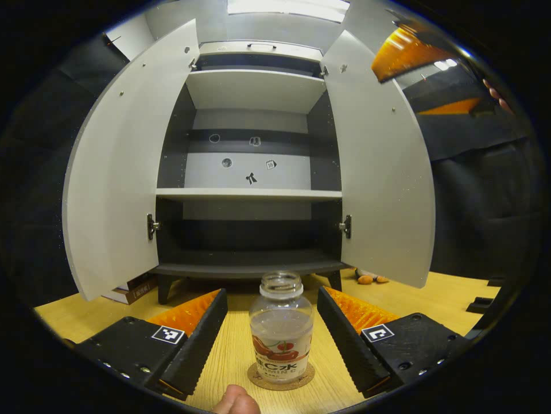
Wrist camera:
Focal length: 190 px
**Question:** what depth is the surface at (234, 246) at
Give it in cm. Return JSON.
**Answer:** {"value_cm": 64}

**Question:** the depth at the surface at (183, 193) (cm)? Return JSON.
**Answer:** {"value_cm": 36}

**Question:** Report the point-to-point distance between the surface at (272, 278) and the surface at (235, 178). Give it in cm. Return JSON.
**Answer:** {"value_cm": 55}

